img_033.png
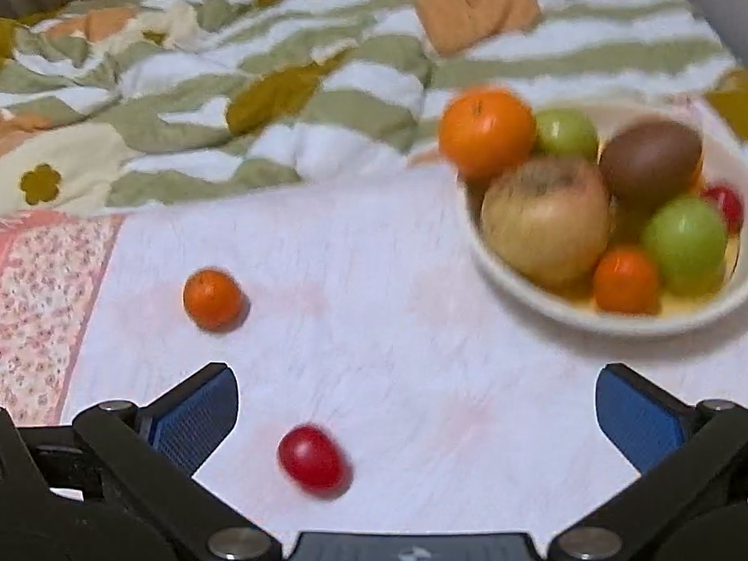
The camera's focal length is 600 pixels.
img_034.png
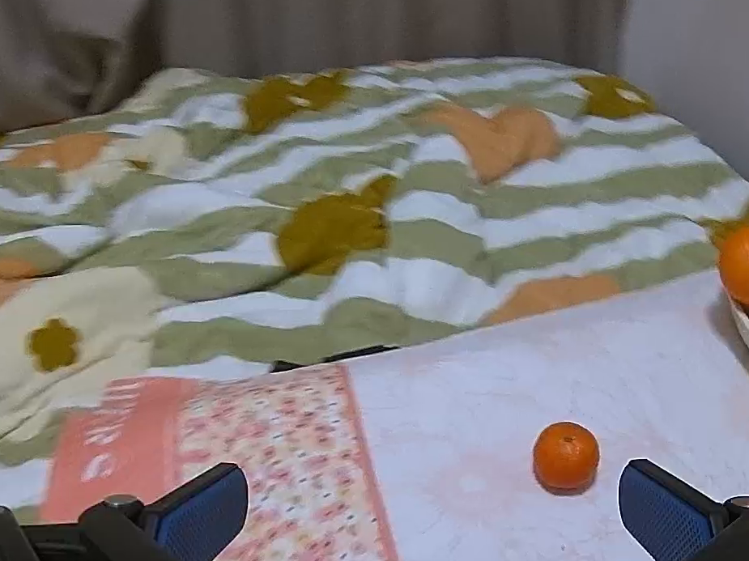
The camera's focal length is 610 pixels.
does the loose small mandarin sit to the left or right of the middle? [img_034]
right

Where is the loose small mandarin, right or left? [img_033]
left

